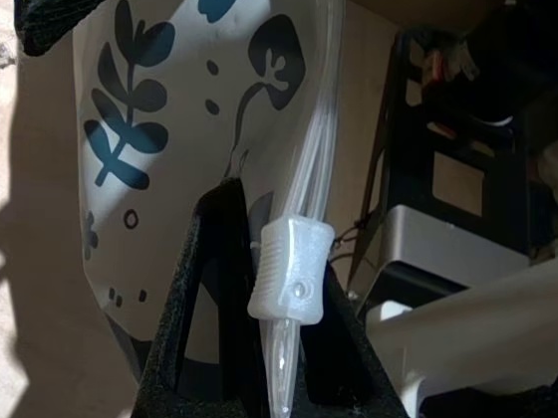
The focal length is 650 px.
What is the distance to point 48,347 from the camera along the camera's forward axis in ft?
0.736

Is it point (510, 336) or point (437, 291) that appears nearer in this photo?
point (510, 336)

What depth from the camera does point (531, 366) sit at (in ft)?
1.272

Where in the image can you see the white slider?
(287, 269)

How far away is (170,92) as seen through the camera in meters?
0.135

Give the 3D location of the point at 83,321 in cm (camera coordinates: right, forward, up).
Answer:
(-7.4, 23.5, -4.3)

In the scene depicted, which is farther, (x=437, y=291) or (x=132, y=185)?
(x=437, y=291)

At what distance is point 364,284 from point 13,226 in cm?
35.7

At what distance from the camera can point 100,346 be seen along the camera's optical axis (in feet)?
0.770

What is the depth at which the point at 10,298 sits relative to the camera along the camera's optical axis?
0.734ft

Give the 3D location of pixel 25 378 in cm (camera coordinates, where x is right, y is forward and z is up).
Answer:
(-8.9, 21.6, -6.0)

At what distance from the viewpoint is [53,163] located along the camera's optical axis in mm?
254

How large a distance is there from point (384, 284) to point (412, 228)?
5.3 centimetres

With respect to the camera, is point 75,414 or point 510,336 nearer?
point 75,414

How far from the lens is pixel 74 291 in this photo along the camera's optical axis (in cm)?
23.8

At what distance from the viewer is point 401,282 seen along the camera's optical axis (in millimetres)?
530

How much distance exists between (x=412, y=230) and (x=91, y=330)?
0.359 m
